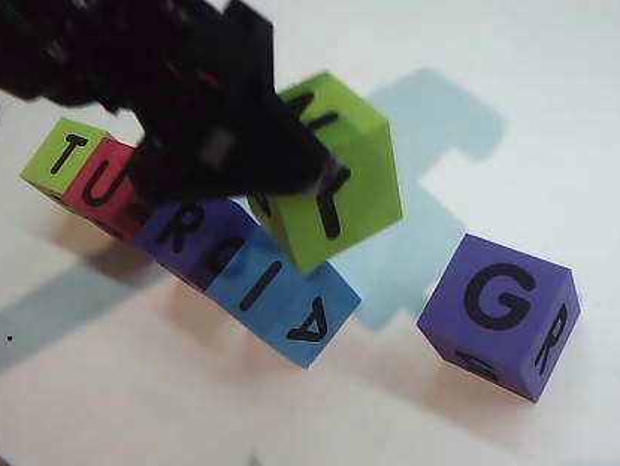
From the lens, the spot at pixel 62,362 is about 44.6cm away.
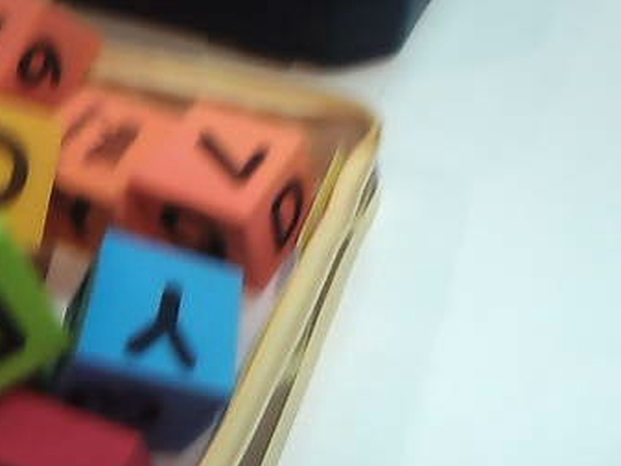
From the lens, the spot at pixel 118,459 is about 24.4cm away.
